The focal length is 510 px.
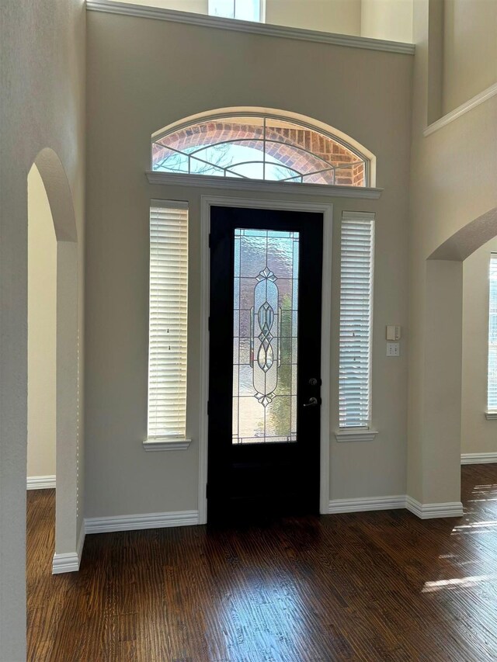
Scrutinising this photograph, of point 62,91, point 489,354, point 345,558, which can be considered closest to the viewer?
point 62,91

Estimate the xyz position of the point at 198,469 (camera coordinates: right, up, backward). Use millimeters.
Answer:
(-370, -1022, -3754)

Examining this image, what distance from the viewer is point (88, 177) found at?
3529 millimetres

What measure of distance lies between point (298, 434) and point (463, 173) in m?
2.22

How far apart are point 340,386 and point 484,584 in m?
1.62

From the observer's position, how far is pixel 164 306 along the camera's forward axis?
3701 mm

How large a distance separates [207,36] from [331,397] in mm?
2842

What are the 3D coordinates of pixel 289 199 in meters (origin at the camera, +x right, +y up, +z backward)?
(0.31, 1.00, -3.86)

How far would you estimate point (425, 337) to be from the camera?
12.9 feet

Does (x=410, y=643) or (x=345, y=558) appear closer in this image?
(x=410, y=643)

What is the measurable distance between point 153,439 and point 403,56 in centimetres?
358

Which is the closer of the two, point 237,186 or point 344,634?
point 344,634

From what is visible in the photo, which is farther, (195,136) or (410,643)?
(195,136)

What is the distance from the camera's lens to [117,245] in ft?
11.8

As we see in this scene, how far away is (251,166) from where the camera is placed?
389 centimetres

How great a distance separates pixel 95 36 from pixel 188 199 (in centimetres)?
126

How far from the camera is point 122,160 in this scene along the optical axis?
11.8 feet

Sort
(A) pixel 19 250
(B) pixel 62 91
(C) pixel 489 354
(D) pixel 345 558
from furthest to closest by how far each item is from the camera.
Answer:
1. (C) pixel 489 354
2. (D) pixel 345 558
3. (B) pixel 62 91
4. (A) pixel 19 250

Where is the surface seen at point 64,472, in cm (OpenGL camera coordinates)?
(-109, -83, -299)

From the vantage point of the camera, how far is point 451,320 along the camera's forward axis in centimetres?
397

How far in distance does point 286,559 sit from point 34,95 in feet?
9.51

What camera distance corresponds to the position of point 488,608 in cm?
271

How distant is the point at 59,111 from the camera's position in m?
2.22
